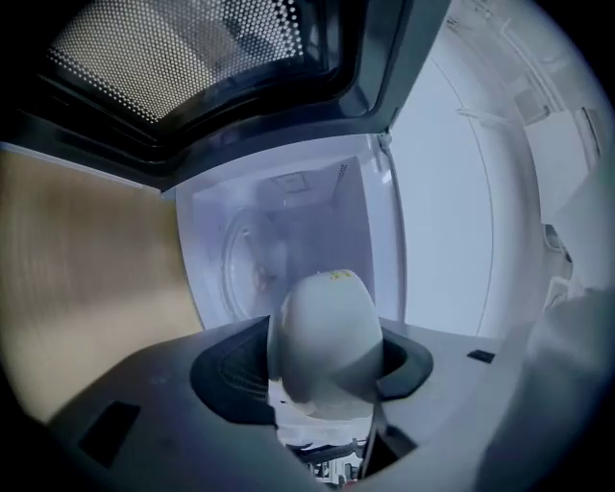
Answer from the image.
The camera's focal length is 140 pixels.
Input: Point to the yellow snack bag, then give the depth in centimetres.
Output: not in the image
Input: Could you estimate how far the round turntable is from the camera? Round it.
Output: 20 cm
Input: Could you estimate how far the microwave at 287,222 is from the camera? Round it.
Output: 38 cm
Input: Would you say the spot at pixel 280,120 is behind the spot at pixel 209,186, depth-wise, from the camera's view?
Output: no
